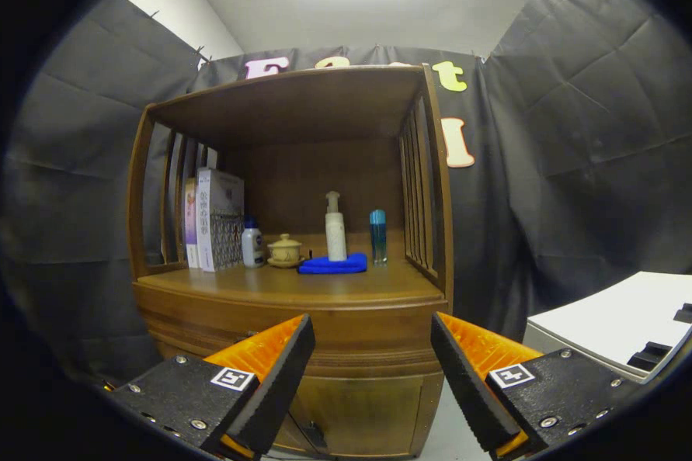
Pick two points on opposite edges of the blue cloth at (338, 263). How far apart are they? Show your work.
Physical span ≈ 14.2 cm
Edges: (299, 265), (367, 262)
Span in the image = √((367 - 299)² + (265 - 262)²) = 68 px
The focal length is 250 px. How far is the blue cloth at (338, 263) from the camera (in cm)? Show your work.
Depth = focal length × physical span / span in the image = 250 × 14.2 / 68 = 52.2 cm
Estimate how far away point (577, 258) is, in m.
0.67
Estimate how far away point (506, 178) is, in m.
1.07
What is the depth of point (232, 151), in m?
0.69
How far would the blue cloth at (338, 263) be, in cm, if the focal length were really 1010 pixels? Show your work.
Depth = focal length × physical span / span in the image = 1010 × 14.2 / 68 = 210.9 cm
